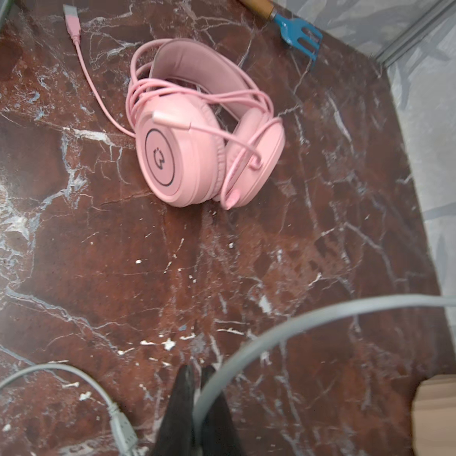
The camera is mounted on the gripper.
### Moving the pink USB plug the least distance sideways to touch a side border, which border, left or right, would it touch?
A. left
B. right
A

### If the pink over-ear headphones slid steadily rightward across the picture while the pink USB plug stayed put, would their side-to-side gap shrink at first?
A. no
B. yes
A

